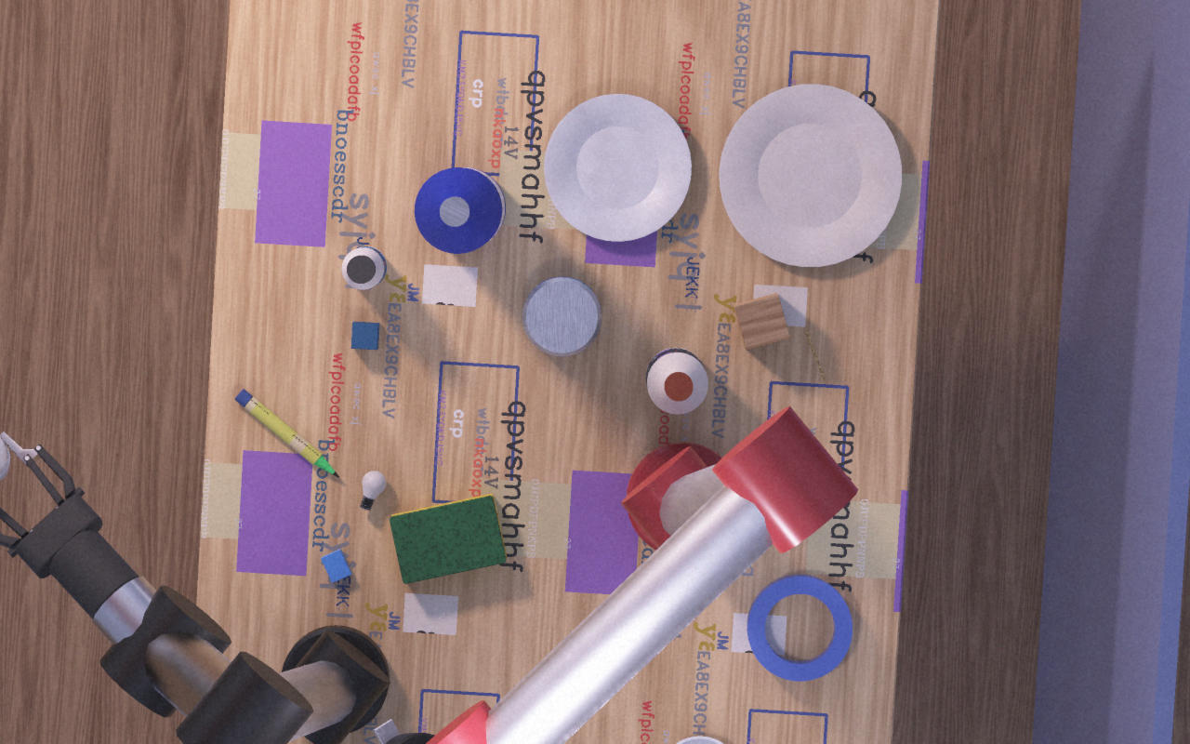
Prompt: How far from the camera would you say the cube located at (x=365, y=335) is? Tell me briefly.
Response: Somewhere near 14.2 ft.

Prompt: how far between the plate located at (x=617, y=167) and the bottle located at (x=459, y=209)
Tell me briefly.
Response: roughly 1.1 ft

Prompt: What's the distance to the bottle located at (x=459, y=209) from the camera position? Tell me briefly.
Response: I'd estimate 13.2 ft.

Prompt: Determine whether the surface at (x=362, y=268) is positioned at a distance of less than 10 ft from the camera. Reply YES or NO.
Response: NO.

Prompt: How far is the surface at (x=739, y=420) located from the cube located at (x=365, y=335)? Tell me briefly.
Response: About 1.4 ft, straight-line.

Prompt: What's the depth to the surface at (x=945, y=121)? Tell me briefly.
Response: Depth: 17.2 ft.

